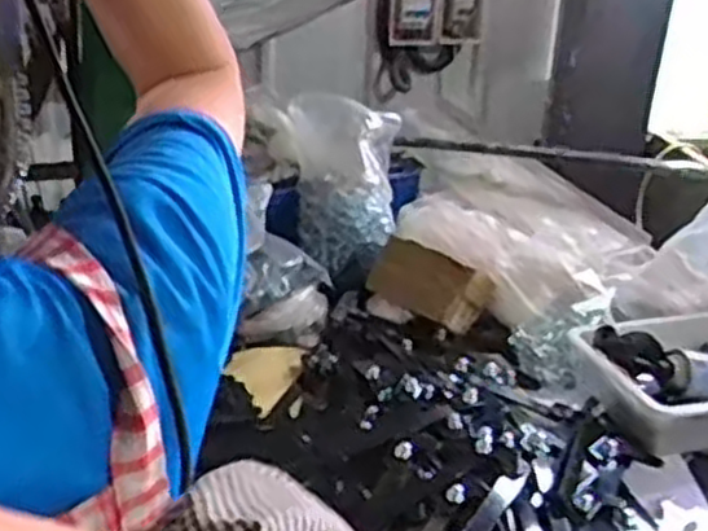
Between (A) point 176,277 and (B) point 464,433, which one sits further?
(B) point 464,433

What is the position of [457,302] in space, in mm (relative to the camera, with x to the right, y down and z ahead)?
(137, 49, 1316)

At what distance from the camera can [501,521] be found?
0.937 m

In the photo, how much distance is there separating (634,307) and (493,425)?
45.0 cm

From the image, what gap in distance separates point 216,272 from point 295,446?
1.965ft

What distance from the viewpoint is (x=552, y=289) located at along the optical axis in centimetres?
134.0

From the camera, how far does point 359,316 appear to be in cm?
130.5

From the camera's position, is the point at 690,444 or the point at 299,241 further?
the point at 299,241

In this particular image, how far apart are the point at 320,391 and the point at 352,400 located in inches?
1.98

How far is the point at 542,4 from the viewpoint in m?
1.941

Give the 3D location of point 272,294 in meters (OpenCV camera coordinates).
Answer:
(-0.111, 0.039, 1.276)

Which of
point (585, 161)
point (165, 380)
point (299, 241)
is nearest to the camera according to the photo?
point (165, 380)

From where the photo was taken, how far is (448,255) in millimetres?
1385

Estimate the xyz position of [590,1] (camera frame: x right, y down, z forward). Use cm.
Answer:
(41.7, -46.9, 172.3)

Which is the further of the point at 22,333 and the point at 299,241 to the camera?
the point at 299,241

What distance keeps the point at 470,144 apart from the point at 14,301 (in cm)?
126.6

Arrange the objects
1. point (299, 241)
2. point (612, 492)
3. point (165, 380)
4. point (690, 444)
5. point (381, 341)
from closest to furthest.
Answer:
point (165, 380)
point (612, 492)
point (690, 444)
point (381, 341)
point (299, 241)

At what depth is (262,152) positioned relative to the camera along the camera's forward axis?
1493 millimetres

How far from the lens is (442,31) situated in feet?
6.190

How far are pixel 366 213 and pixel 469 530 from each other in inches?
23.86

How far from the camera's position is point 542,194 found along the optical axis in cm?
155.6

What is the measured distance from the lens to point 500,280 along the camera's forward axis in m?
1.349

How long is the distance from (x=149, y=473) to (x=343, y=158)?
1042 millimetres
